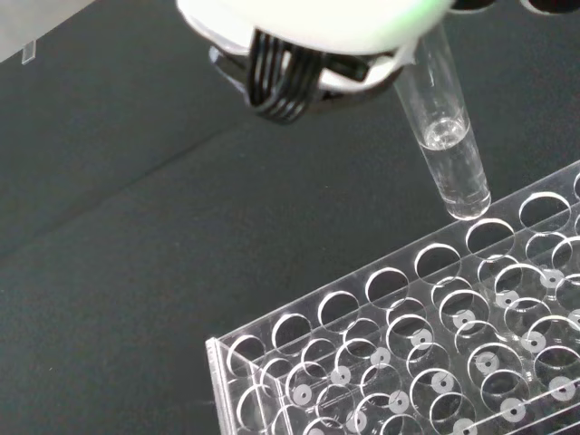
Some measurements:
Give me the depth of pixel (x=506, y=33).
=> 14.9 inches
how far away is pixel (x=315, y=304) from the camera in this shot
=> 9.9 inches
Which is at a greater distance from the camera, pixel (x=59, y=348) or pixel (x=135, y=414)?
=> pixel (x=59, y=348)
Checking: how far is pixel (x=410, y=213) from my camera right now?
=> 13.3 inches
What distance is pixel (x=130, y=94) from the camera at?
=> 20.8 inches
